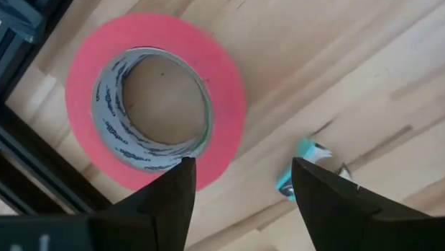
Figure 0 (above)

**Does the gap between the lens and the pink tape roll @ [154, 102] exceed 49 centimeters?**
no

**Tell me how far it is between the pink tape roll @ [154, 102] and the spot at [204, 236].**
approximately 14.3 centimeters

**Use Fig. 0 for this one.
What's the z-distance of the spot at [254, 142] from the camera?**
approximately 19.6 centimeters

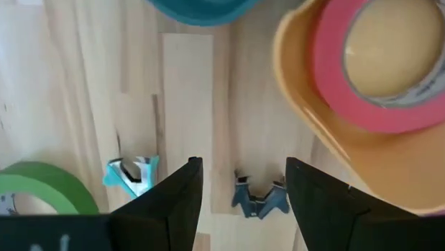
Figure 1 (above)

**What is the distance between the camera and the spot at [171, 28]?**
approximately 19.0 centimeters

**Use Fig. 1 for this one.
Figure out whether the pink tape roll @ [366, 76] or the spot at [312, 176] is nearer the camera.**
the spot at [312, 176]

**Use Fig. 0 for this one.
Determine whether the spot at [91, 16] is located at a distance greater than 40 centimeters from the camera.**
no

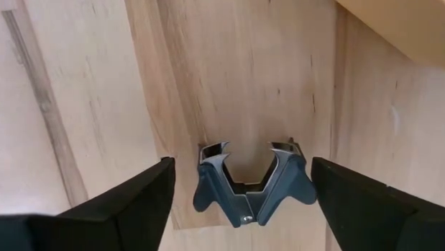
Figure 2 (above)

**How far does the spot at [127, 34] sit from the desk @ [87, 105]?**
approximately 4.1 centimeters

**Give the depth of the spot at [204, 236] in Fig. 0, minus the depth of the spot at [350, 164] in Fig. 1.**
9.5 centimeters

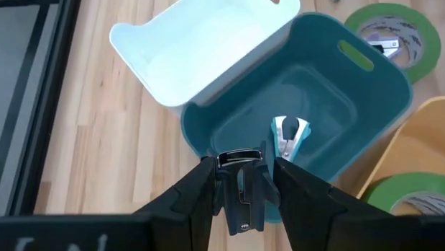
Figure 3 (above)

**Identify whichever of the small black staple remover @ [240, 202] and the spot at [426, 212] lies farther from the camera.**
the spot at [426, 212]

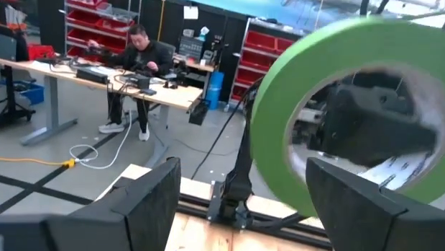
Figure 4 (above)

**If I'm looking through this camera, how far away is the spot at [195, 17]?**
approximately 471.3 centimeters

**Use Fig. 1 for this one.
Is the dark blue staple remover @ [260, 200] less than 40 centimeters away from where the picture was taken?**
yes

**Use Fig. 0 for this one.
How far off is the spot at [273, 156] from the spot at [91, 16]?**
approximately 18.5 centimeters

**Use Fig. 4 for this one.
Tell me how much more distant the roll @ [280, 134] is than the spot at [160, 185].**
approximately 4.9 centimeters

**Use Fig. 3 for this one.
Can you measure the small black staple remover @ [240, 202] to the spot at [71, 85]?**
approximately 35.7 centimeters

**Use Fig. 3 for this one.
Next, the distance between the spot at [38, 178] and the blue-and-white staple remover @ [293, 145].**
approximately 33.6 centimeters

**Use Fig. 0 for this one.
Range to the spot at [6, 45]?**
approximately 18.1 centimeters

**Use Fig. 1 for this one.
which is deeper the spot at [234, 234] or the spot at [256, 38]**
the spot at [234, 234]

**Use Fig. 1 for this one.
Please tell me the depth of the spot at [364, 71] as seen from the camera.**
approximately 18.3 centimeters

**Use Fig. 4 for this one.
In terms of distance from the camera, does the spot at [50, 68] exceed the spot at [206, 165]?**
no

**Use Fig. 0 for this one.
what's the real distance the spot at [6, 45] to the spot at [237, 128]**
approximately 19.0 centimeters

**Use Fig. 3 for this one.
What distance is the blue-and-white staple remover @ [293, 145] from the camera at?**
approximately 27.6 centimeters

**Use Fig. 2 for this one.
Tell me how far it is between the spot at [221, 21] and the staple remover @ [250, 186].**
approximately 8.0 centimeters

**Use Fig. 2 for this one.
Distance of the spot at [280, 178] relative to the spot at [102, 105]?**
approximately 9.3 centimeters

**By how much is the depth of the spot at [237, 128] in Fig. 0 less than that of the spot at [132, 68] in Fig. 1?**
6.0 centimeters

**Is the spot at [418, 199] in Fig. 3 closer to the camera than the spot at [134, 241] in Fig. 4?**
no

